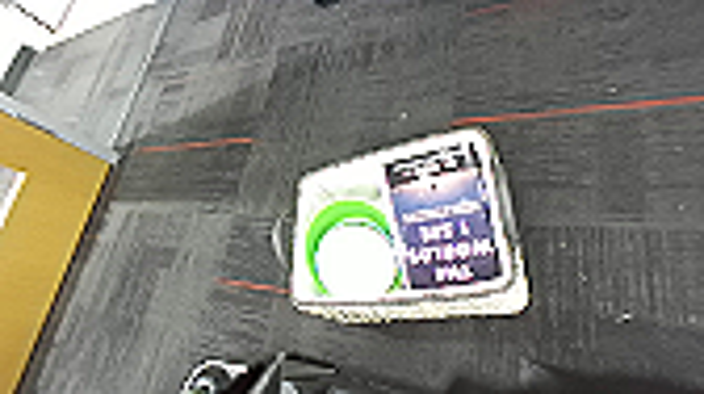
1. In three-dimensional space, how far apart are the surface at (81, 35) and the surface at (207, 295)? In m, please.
2.24 metres
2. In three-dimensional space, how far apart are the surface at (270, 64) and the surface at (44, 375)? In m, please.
1.29 metres
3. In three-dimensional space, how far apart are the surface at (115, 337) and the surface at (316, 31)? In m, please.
1.17 metres
